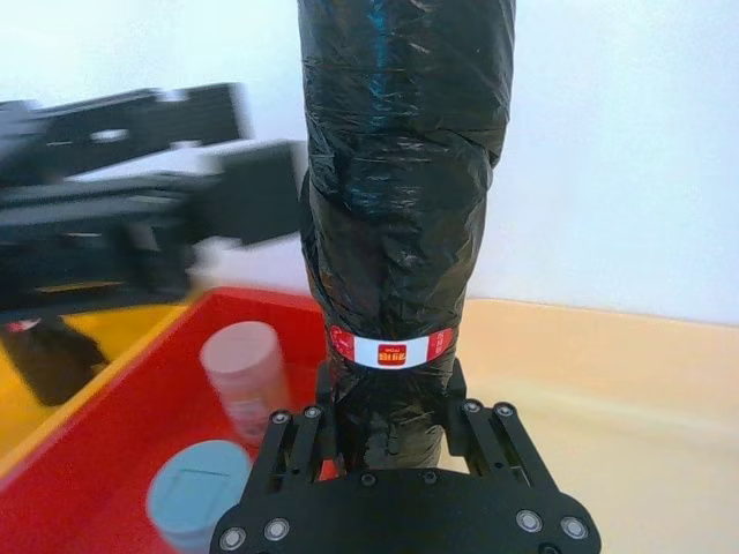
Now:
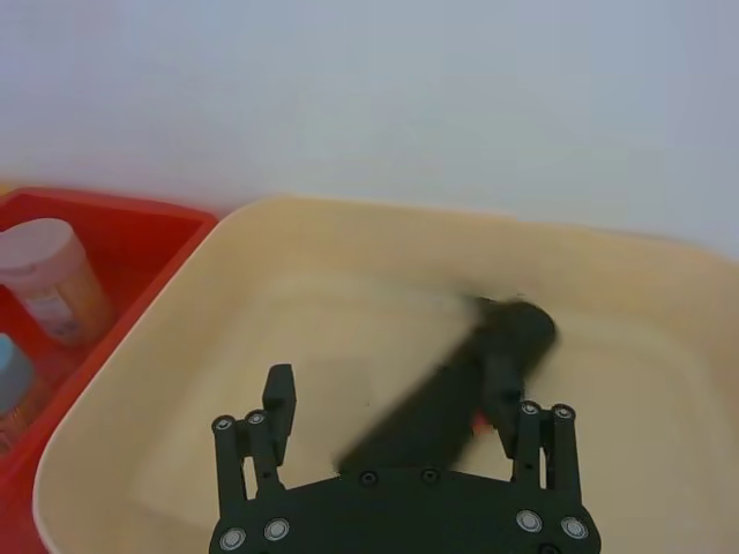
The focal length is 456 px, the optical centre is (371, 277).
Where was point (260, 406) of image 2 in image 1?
hidden
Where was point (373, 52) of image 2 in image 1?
[591, 163]
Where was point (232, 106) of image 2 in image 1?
hidden
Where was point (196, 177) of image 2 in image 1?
hidden
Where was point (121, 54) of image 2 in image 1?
hidden
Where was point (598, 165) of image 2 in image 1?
out of view
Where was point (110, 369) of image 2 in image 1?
hidden
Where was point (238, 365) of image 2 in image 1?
hidden
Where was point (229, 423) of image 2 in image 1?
on the gripper
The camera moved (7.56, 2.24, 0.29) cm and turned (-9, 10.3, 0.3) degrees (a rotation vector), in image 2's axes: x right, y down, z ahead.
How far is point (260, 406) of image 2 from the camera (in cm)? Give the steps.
Same point in image 1: hidden, so can't triangulate
Depth by eye ~ 29.8 cm
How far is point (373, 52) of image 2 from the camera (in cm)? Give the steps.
Same point in image 1: (591, 163)
Lens distortion: small
Corrected for the turn = (591, 163) rotated by (9, -10.3, -0.3) degrees = (505, 93)
Shift in x = 505 - 373 = 132 px
Pixels from centre = 505 - 371 = 134 px
Depth = (focal length * move right - pixels from centre * move ahead) / shift = (456 * 7.56 - 134 * 0.29) / 132 = (3447.36 - 38.86) / 132 = 3408.5 / 132 = 25.8 cm
